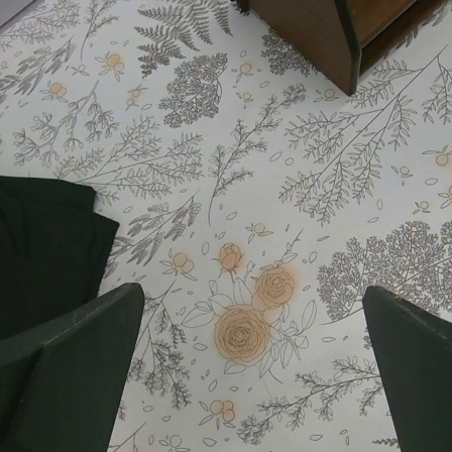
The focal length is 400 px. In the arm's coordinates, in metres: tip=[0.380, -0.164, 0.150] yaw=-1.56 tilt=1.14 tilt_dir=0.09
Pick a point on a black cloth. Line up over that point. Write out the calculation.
Black cloth: pixel (25, 242)
Where the gripper would land: (285, 318)
Gap right in the image ≈ -0.201 m
Gap up in the image ≈ 0.059 m
Image right, in the arm's axes = (cos(yaw), sin(yaw)) = (cos(-1.56), sin(-1.56)) = (0.011, -1.000)
Image up, in the arm's axes = (-sin(yaw), cos(yaw)) = (1.000, 0.011)
Move = gap right × image right + gap up × image up = -0.201 × (0.011, -1.000) + 0.059 × (1.000, 0.011) = (0.057, 0.202) m
New position = tip + move = (0.380, -0.164) + (0.057, 0.202) = (0.437, 0.038) m
Distance to move = √(0.057² + 0.202²) = 0.210 m
Lined up before the move (within 0.02 m)? 0.210 ≥ 0.02, so no
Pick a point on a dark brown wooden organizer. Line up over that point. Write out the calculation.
Dark brown wooden organizer: pixel (343, 35)
Where the gripper would land: (285, 318)
Gap right in the image ≈ 0.045 m
Gap up in the image ≈ 0.170 m
Image right, in the arm's axes = (cos(yaw), sin(yaw)) = (cos(-1.56), sin(-1.56)) = (0.011, -1.000)
Image up, in the arm's axes = (-sin(yaw), cos(yaw)) = (1.000, 0.011)
Move = gap right × image right + gap up × image up = 0.045 × (0.011, -1.000) + 0.170 × (1.000, 0.011) = (0.170, -0.043) m
New position = tip + move = (0.380, -0.164) + (0.170, -0.043) = (0.550, -0.207) m
Distance to move = √(0.170² + (-0.043)²) = 0.175 m
Lined up before the move (within 0.02 m)? 0.175 ≥ 0.02, so no
